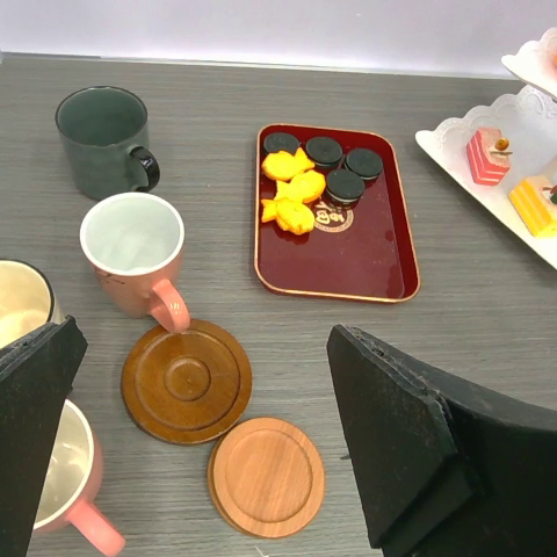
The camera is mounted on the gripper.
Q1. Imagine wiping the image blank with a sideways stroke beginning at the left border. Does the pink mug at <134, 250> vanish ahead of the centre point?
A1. yes

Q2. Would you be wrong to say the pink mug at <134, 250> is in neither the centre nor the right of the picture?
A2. no

